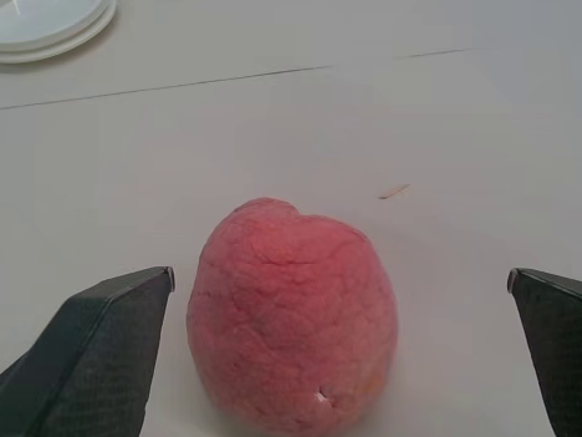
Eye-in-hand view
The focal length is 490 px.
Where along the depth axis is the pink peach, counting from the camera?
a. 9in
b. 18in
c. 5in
c.
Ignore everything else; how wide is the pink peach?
2in
